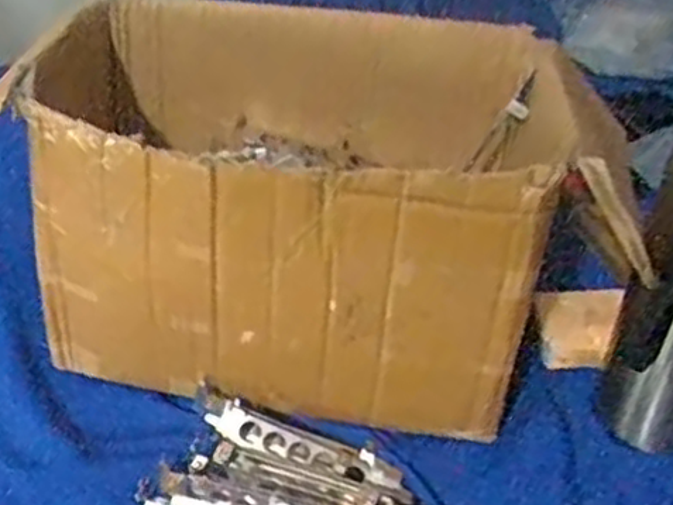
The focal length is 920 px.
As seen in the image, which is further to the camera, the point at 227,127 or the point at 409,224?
the point at 227,127

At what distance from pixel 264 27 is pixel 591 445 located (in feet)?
1.14

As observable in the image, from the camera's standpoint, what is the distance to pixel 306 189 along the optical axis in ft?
1.53

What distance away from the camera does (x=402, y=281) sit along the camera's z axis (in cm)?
50.7

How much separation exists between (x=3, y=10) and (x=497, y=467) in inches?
37.40

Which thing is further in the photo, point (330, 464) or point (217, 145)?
point (217, 145)

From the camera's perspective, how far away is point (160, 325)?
53.8cm

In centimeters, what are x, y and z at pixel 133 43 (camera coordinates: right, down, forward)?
(-14.3, -14.7, 64.4)

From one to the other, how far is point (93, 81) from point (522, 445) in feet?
1.26

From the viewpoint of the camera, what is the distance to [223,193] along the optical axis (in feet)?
1.54

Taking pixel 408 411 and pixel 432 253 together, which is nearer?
pixel 432 253

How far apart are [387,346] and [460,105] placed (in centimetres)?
19.4

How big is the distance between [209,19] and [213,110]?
0.214ft

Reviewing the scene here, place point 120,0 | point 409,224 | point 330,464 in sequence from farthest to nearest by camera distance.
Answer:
point 120,0 → point 330,464 → point 409,224

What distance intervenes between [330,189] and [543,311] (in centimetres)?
23.6

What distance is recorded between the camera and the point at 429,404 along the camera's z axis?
559 mm

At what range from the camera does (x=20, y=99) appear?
19.35 inches

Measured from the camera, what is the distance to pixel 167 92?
663mm

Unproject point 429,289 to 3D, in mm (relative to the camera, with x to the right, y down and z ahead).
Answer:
(50, 20, 510)

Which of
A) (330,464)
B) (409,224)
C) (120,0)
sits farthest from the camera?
(120,0)

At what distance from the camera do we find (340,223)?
1.578ft

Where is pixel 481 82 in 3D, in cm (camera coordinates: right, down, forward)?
(9.3, -10.9, 61.7)

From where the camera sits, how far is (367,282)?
50.8 cm
